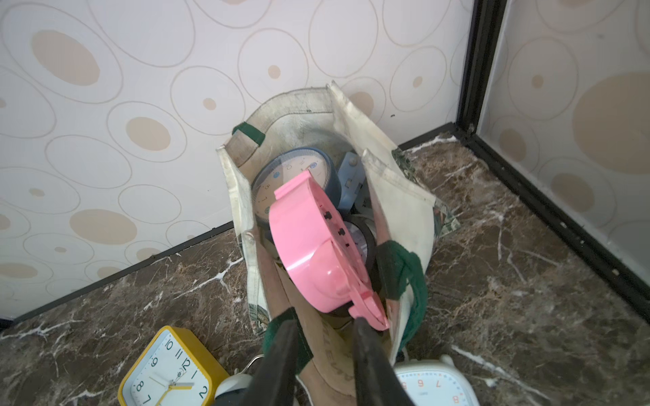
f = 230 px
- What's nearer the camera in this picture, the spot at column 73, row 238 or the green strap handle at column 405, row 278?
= green strap handle at column 405, row 278
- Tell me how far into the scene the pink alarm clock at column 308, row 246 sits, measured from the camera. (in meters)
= 0.167
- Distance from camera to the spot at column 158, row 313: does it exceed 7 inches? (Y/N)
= Y.
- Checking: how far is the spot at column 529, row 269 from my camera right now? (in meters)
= 0.279
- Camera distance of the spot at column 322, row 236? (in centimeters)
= 16.8
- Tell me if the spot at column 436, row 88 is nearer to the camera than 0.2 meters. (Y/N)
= N.
